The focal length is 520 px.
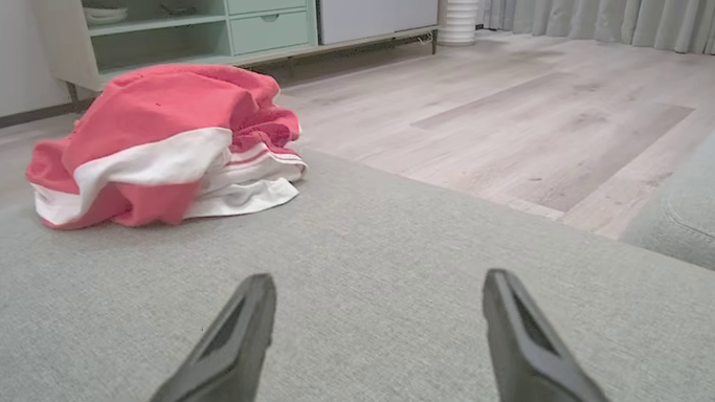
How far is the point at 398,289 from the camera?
11.62 inches

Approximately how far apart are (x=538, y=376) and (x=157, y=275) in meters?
0.291

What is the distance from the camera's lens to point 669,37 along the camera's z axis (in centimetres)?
323.2

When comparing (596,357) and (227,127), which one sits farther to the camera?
(227,127)

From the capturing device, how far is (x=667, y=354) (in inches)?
9.35

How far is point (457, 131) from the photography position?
1806mm

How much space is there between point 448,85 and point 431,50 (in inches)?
36.03

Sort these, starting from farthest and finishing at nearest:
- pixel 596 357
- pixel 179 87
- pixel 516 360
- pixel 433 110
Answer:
pixel 433 110
pixel 179 87
pixel 596 357
pixel 516 360

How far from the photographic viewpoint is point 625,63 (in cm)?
286.1

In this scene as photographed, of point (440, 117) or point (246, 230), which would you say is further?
point (440, 117)

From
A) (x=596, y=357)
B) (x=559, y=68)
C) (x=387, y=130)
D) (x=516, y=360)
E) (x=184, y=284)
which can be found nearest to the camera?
(x=516, y=360)

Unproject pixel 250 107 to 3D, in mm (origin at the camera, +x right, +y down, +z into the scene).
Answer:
(-89, -78, 443)

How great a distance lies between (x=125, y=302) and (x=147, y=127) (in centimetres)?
13.7

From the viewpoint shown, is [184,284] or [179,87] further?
[179,87]

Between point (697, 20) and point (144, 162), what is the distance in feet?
12.005

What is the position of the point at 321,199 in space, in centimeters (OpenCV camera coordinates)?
(-2.9, -0.1, 42.6)

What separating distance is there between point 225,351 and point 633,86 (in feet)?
8.740

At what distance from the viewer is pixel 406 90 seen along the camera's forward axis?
2.356 m

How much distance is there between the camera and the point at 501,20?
397.7 cm

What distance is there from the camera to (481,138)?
173.8cm

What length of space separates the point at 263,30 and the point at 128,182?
2004mm

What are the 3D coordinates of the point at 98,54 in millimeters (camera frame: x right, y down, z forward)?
(-969, -545, 1997)

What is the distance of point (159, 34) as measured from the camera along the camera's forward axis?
2.169m
